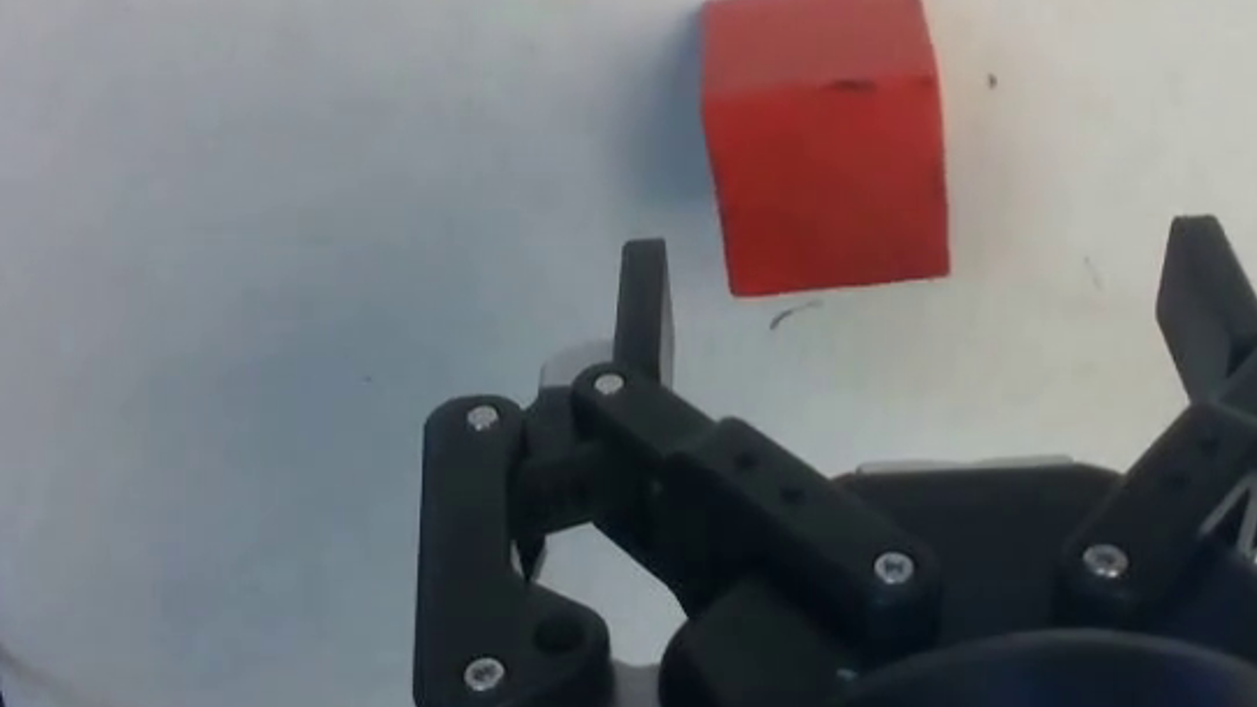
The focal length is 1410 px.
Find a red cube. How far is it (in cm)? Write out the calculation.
Position in the image: (822, 117)
Edges: (709, 150), (939, 123)
Apparent span = sqrt((939 - 709)**2 + (150 - 123)**2) = 232 px
Actual span ~ 4.7 cm
Depth = focal length * actual span / apparent span = 1410 * 4.7 / 232 = 28.6 cm
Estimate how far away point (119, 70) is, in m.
0.339
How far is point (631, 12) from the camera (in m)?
0.327
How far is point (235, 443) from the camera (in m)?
0.408
